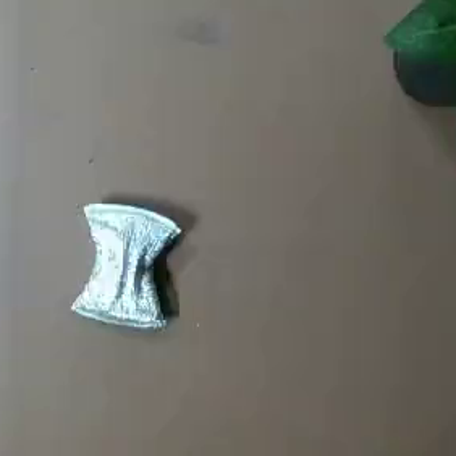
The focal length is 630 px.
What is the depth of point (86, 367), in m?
0.65
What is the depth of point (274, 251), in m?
0.62
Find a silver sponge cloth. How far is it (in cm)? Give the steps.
Position in the image: (122, 266)
Edges: (122, 325), (136, 206)
Apparent size = √((136 - 122)² + (325 - 206)²) = 120 px
Actual size ≈ 12.3 cm
Distance = focal length × actual size / apparent size = 630 × 12.3 / 120 = 64.6 cm
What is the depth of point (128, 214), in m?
0.60
